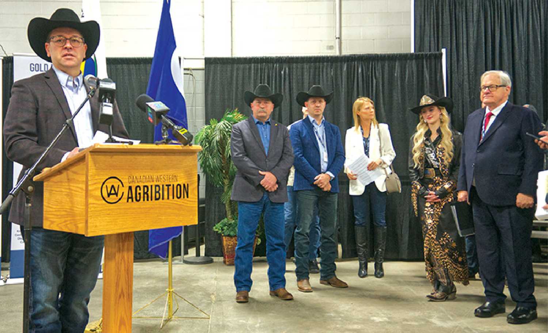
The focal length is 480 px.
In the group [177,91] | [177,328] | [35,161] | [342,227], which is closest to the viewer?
[35,161]

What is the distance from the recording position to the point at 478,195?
11.0 ft

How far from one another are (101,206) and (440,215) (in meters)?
2.86

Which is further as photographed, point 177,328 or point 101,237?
point 177,328

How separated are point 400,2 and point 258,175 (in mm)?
4351

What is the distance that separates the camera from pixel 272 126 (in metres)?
3.86

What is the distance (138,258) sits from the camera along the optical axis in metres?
5.71

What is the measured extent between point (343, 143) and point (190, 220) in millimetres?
4212

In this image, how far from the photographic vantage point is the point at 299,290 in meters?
4.02

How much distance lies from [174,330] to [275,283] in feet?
3.26

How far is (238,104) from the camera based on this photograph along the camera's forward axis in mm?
5891

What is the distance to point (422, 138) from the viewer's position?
386 cm

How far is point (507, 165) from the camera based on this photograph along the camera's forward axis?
319 cm

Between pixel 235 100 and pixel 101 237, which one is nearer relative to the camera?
pixel 101 237

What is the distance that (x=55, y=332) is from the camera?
1.89 metres

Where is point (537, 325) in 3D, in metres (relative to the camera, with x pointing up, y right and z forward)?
(-1.01, 1.69, 3.06)

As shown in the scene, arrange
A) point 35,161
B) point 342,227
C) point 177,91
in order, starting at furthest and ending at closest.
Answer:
point 342,227, point 177,91, point 35,161

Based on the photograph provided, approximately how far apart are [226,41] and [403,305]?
4450 millimetres

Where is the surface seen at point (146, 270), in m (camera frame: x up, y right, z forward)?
(-1.11, -1.36, 5.12)

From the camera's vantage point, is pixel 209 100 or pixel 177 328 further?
pixel 209 100

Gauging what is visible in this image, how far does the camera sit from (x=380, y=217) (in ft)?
15.8

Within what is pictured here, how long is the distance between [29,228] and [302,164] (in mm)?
2567

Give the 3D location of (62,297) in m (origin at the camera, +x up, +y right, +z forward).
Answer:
(-0.55, -0.88, 2.01)
